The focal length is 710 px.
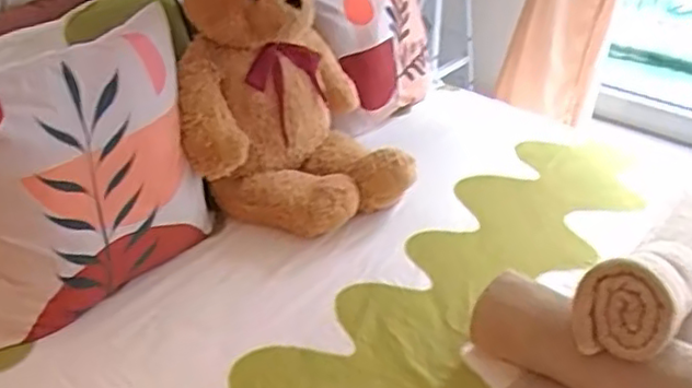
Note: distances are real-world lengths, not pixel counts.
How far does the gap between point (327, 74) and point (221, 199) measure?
1.045 ft

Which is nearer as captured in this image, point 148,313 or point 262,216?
point 148,313

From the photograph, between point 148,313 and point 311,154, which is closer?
point 148,313

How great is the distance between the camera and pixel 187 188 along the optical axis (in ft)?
3.689

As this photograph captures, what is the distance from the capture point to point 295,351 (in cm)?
99.7

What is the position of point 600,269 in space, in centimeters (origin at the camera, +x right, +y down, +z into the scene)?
(30.3, 9.0, 87.6)

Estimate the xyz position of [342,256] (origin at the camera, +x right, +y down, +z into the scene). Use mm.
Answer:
(-7, 102, 1170)

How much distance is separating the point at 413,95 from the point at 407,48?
10.5 centimetres

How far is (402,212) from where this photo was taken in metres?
1.263

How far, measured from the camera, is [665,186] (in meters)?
1.330

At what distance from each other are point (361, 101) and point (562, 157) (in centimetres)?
40.4

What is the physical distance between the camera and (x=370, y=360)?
3.278ft

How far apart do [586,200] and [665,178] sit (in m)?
0.159

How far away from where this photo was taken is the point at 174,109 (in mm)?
1085

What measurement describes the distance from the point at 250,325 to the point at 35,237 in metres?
0.329

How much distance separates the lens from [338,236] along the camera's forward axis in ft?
3.918

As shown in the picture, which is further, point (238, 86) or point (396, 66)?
point (396, 66)

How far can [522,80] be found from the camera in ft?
6.906

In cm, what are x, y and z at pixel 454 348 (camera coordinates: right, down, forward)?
(15.3, 21.8, 102.6)

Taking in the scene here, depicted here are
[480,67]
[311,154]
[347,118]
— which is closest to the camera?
[311,154]

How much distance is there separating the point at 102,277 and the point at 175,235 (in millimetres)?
139

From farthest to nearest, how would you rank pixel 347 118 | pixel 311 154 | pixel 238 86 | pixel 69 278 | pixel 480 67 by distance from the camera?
pixel 480 67 → pixel 347 118 → pixel 311 154 → pixel 238 86 → pixel 69 278

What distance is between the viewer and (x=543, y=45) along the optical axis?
2047mm
